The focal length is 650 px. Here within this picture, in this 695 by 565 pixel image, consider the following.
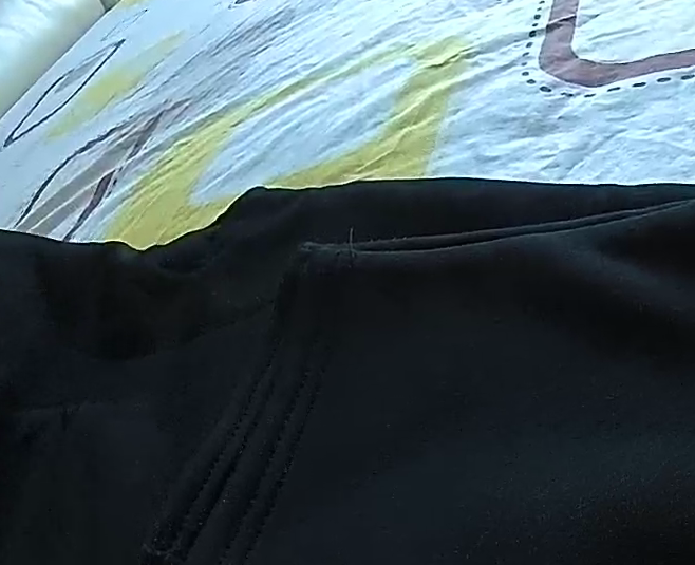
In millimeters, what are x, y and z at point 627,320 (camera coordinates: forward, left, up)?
(154, -71, -9)

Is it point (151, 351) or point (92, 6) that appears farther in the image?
point (92, 6)

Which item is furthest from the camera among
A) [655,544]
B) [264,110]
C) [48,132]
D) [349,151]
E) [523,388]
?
[48,132]

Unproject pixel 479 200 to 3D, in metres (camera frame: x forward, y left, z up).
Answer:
(0.222, -0.045, 0.029)

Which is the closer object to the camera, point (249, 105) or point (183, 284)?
point (183, 284)

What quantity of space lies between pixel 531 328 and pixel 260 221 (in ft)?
0.516

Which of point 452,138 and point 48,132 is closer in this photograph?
point 452,138

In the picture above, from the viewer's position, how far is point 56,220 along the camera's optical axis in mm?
541

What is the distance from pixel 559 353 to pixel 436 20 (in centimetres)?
33.5

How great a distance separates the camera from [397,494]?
0.510ft

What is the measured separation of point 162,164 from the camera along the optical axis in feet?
1.549

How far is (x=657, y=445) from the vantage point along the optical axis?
0.418 feet

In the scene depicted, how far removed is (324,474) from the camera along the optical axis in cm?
17.3

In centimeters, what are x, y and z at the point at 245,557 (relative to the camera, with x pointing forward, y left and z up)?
(16.9, 3.2, -7.4)

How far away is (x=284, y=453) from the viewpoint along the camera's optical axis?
18.5 centimetres

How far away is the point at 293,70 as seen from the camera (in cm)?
47.7

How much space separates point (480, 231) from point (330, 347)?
6.2 cm

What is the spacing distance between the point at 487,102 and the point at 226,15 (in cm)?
57.0

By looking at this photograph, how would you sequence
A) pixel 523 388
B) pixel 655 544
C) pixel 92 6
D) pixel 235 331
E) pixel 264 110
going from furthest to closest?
1. pixel 92 6
2. pixel 264 110
3. pixel 235 331
4. pixel 523 388
5. pixel 655 544

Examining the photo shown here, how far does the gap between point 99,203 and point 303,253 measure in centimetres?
32.9

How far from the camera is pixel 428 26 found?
424 mm

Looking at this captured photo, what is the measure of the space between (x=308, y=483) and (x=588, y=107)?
0.673 ft

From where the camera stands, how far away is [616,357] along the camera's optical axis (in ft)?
0.490
